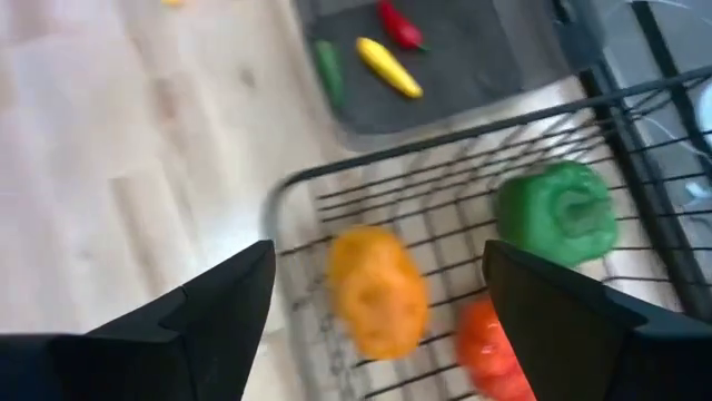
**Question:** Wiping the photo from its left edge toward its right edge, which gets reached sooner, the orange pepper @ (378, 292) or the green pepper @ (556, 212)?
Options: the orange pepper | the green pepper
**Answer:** the orange pepper

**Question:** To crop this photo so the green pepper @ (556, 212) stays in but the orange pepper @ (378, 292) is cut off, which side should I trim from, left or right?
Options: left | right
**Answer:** left

